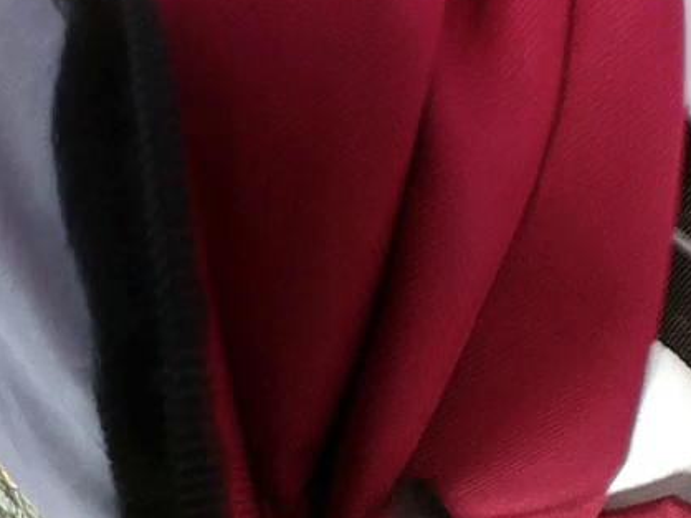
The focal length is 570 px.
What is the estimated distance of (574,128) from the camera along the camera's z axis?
0.108 metres

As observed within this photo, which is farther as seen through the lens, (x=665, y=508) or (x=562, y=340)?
(x=665, y=508)

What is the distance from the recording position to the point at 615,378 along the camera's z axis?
111mm

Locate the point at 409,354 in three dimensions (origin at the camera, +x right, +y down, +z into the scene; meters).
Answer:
(0.012, 0.017, 0.102)

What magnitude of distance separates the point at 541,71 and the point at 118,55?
80 millimetres

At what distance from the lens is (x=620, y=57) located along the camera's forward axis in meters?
0.104

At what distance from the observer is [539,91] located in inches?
4.19

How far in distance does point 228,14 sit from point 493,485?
0.107 metres

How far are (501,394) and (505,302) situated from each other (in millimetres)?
19

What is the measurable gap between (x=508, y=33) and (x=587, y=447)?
8.7cm

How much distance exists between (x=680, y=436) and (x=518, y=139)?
0.325 ft

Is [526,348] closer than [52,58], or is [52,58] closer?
[52,58]

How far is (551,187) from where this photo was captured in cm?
11.0

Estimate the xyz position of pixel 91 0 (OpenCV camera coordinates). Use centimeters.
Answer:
(-4.4, -4.4, 8.5)

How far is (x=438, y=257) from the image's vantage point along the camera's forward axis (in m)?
0.103

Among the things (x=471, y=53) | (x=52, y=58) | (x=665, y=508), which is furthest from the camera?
(x=665, y=508)

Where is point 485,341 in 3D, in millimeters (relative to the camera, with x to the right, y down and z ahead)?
(28, 17, 111)

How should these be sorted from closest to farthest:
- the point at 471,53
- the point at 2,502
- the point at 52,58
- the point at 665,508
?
1. the point at 52,58
2. the point at 471,53
3. the point at 665,508
4. the point at 2,502

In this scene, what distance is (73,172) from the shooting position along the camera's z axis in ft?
0.280

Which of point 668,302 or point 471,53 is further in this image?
point 668,302

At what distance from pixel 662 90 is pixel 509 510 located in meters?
0.094

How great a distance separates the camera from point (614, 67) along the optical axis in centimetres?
10.5

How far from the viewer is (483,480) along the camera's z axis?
10.9 centimetres
